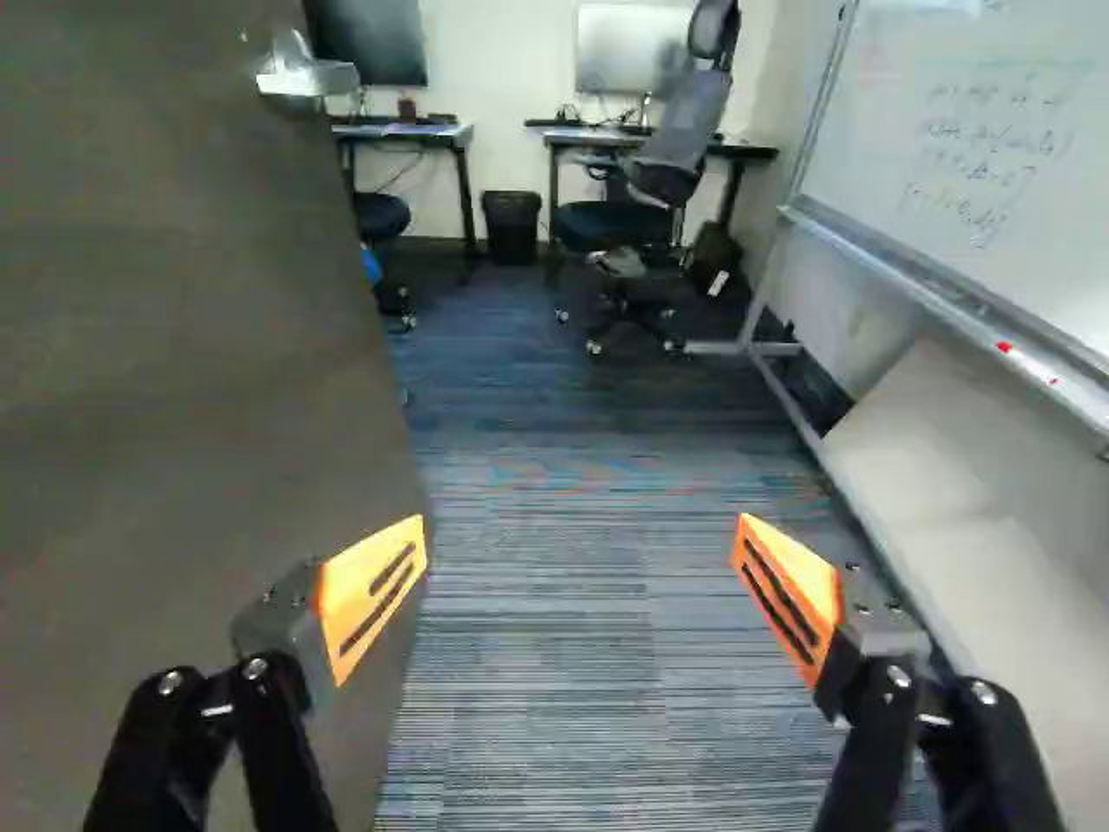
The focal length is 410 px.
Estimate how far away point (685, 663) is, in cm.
95.0
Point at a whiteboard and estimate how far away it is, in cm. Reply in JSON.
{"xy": [960, 146], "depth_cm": 85.4}
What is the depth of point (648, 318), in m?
2.220
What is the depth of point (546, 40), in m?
2.193
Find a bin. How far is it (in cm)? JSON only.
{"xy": [510, 208], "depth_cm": 254.5}
